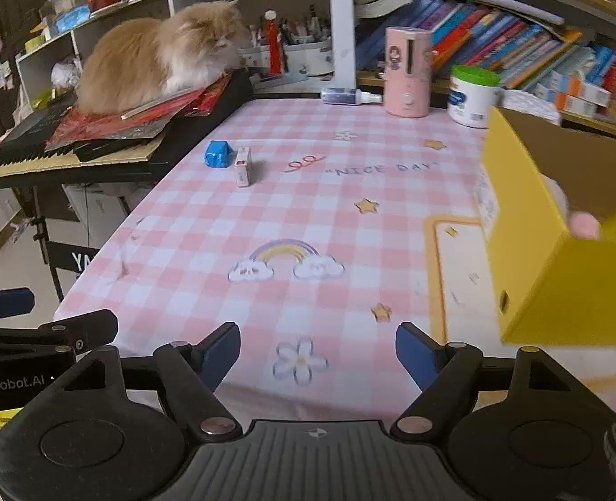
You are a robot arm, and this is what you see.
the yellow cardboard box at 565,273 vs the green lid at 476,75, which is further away The farther one is the green lid.
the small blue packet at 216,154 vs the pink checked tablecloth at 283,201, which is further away The farther one is the small blue packet.
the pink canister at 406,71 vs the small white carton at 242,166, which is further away The farther one is the pink canister.
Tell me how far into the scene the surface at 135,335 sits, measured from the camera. Depth: 25.6 centimeters.
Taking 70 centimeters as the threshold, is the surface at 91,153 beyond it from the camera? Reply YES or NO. NO
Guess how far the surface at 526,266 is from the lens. I'd estimate 19.8 centimeters.
